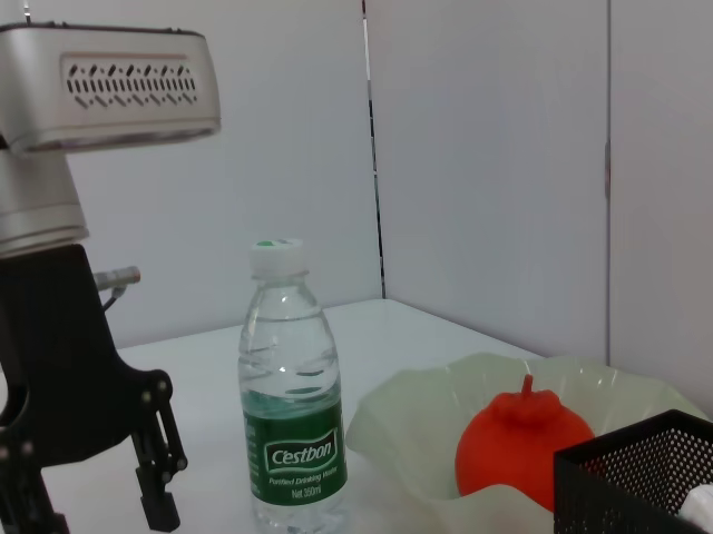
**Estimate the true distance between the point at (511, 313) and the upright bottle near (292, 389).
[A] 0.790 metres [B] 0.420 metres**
B

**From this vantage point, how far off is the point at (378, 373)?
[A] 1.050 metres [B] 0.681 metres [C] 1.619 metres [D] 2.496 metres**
B

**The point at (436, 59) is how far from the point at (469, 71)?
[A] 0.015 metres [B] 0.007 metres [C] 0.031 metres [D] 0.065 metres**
D

